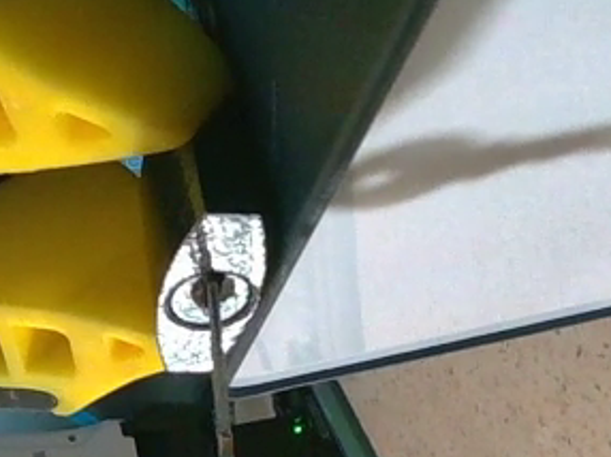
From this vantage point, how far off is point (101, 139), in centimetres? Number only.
10.6
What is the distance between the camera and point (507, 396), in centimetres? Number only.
32.7
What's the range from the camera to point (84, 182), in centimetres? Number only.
14.6
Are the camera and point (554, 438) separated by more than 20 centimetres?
Yes.
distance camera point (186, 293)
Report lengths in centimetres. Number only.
10.7
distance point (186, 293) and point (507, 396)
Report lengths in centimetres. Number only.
24.4
